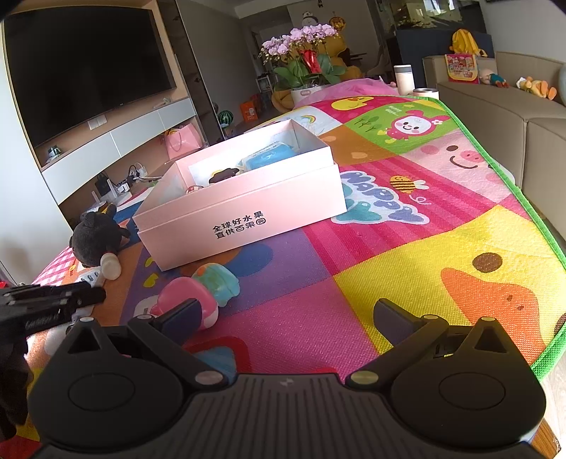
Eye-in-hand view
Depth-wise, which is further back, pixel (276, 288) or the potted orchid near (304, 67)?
The potted orchid near (304, 67) is further.
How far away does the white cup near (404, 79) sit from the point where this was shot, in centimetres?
73.6 cm, roughly.
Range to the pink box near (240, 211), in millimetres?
Depth: 231 mm.
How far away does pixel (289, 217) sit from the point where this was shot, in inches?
Around 9.6 in.
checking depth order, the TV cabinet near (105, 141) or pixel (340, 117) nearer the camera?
Pixel (340, 117), by the look of it.
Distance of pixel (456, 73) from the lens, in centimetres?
Roughly 132.4 cm from the viewpoint.
